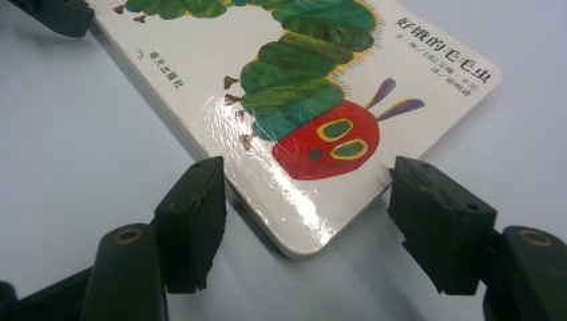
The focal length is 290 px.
Is point [203, 30] less than 6 centimeters away from where the picture was taken? Write 1 for yes and 0 for no.
Answer: 0
For this image, determine the depth of point [24, 280].
Answer: About 9.4 centimeters
For point [38, 55] and point [445, 42], whose distance to the camera is larger?
Answer: Point [38, 55]
